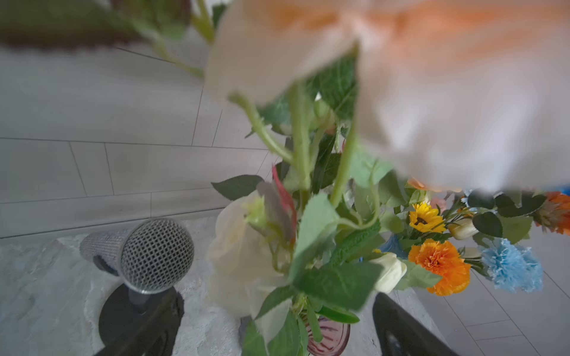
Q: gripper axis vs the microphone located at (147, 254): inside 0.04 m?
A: no
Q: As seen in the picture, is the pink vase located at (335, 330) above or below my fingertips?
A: below
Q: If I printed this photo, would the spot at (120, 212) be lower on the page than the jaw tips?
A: no
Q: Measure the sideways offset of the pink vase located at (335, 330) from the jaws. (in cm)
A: right by 7.7 cm
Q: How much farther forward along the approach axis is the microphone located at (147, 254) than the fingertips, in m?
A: 0.040 m
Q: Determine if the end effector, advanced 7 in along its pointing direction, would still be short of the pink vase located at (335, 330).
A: no
